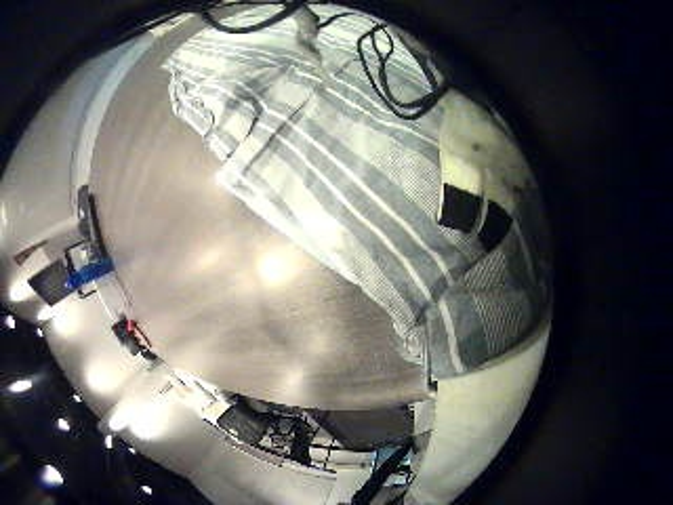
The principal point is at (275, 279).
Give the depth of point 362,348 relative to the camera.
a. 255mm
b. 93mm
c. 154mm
c

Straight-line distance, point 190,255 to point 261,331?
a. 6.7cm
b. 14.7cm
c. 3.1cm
b

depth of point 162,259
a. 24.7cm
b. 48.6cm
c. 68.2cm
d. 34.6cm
a

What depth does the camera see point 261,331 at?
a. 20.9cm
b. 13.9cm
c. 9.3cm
a

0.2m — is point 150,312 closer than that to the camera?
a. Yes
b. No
b

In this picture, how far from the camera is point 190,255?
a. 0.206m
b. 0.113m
a

